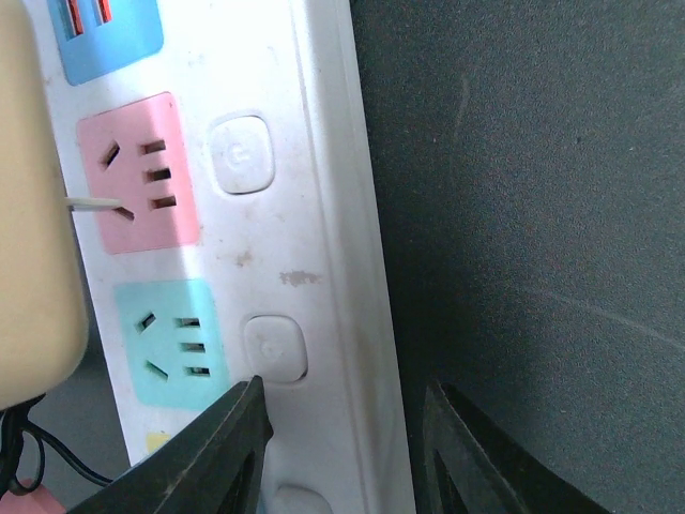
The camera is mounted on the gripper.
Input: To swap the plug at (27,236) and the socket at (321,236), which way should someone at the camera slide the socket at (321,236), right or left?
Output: left
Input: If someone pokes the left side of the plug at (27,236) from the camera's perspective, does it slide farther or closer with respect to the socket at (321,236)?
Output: closer
